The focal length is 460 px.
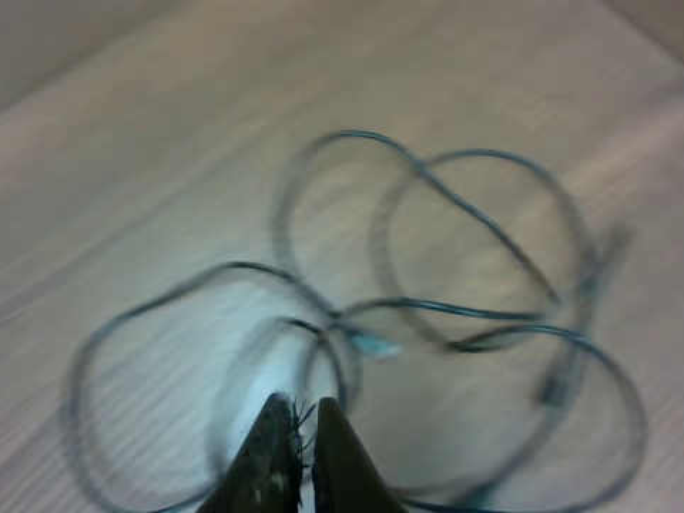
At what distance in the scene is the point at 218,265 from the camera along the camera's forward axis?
37.1cm

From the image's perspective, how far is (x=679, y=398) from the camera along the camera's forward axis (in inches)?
14.30

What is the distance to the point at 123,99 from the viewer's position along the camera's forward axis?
0.410 meters

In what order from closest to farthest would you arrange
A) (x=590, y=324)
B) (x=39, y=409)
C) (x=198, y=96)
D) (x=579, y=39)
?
(x=39, y=409)
(x=590, y=324)
(x=198, y=96)
(x=579, y=39)

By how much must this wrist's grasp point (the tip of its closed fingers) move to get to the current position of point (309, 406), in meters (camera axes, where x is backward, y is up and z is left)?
(-0.248, -0.077, 0.018)

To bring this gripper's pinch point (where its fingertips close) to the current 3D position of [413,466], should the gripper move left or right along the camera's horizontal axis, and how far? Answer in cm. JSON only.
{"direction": "right", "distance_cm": 5.8}

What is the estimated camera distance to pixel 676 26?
437mm

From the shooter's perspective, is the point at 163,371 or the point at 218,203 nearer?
the point at 163,371

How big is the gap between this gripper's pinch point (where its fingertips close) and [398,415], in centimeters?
27.0

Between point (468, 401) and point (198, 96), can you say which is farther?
point (198, 96)

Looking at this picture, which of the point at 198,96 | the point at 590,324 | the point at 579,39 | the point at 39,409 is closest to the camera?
the point at 39,409

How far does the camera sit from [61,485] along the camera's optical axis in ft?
1.040

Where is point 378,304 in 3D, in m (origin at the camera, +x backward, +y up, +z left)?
(-0.370, -0.038, -0.028)

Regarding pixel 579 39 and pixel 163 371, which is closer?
pixel 163 371

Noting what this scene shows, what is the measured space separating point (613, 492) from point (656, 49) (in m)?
0.401

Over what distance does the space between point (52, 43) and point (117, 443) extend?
34.4cm

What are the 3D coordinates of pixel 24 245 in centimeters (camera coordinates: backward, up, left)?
(-36.5, 0.9, 26.3)

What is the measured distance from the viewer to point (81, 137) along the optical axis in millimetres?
396

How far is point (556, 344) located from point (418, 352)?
0.109m

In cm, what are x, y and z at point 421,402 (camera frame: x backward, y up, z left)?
(-35.1, -10.9, -5.9)

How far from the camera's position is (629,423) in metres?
0.356

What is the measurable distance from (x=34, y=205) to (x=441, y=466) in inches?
15.25

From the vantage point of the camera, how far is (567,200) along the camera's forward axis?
1.331 feet

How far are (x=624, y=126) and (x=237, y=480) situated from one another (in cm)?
48.0

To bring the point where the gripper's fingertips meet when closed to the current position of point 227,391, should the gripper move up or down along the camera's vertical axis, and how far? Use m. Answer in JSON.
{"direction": "down", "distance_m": 0.067}

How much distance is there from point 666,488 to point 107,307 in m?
0.437

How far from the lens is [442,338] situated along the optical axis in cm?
36.6
